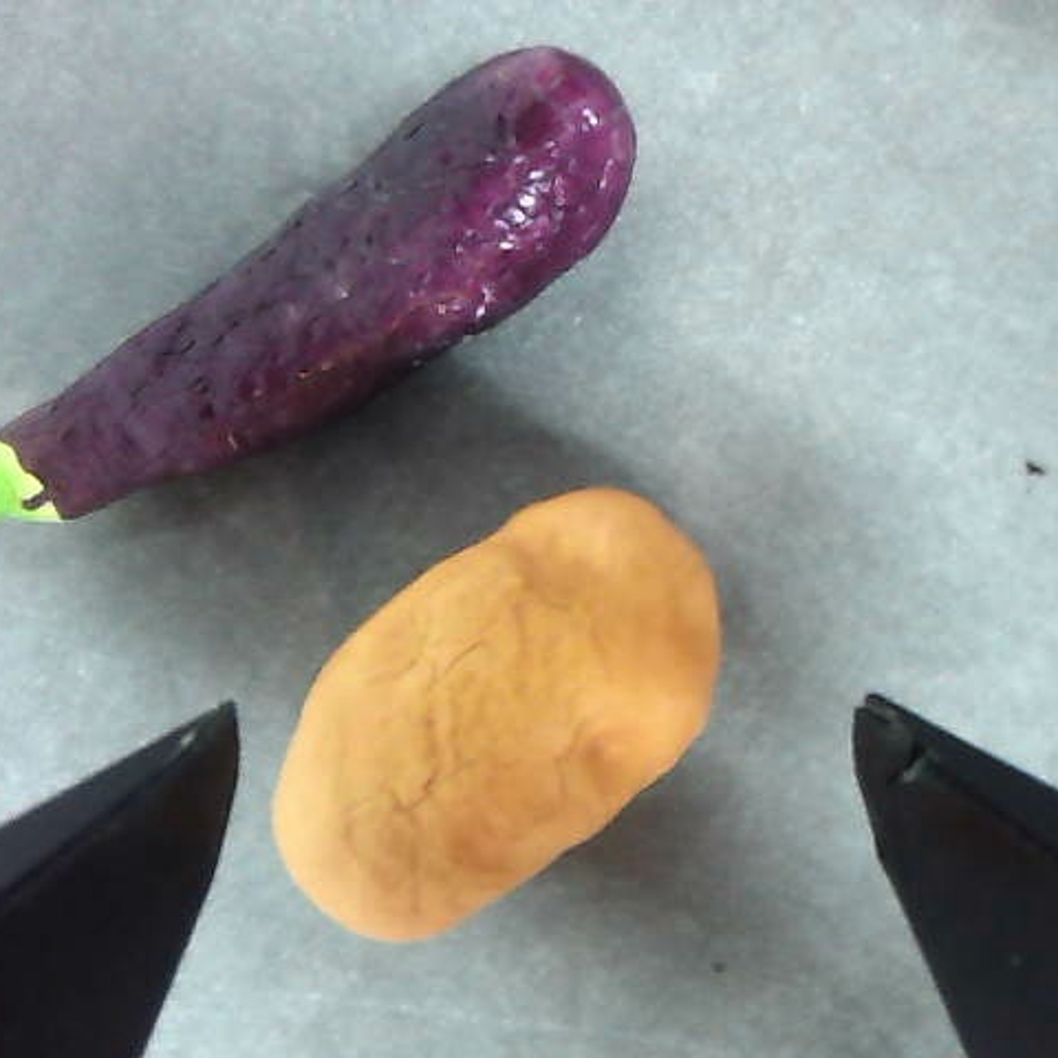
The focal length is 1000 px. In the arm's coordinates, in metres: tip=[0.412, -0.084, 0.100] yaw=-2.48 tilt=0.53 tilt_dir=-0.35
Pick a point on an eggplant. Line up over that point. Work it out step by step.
Eggplant: at (497, 186)
Where the gripper would land: (610, 709)
Offset right in the picture ≈ -0.023 m
Offset up in the picture ≈ 0.095 m
Picture right, in the arm's axes = (cos(yaw), sin(yaw)) = (cos(-2.48), sin(-2.48)) = (-0.789, -0.614)
Picture up, in the arm's axes = (-sin(yaw), cos(yaw)) = (0.614, -0.789)
Move = offset right × picture right + offset up × picture up = -0.023 × (-0.789, -0.614) + 0.095 × (0.614, -0.789) = (0.076, -0.061) m
Goal = tip + move = (0.412, -0.084) + (0.076, -0.061) = (0.488, -0.145) m
Length of the move = √(0.076² + (-0.061)²) = 0.097 m
Lined up before the move (within 0.02 m)? 0.097 ≥ 0.02, so no
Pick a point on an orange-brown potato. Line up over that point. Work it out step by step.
Orange-brown potato: at (525, 688)
Where the gripper would land: (610, 709)
Offset right in the picture ≈ -0.013 m
Offset up in the picture ≈ 0.003 m
Picture right, in the arm's axes = (cos(yaw), sin(yaw)) = (cos(-2.48), sin(-2.48)) = (-0.789, -0.614)
Picture up, in the arm's axes = (-sin(yaw), cos(yaw)) = (0.614, -0.789)
Move = offset right × picture right + offset up × picture up = -0.013 × (-0.789, -0.614) + 0.003 × (0.614, -0.789) = (0.012, 0.006) m
Goal = tip + move = (0.412, -0.084) + (0.012, 0.006) = (0.424, -0.078) m
Length of the move = √(0.012² + 0.006²) = 0.013 m
Lined up before the move (within 0.02 m)? 0.013 < 0.02, so yes
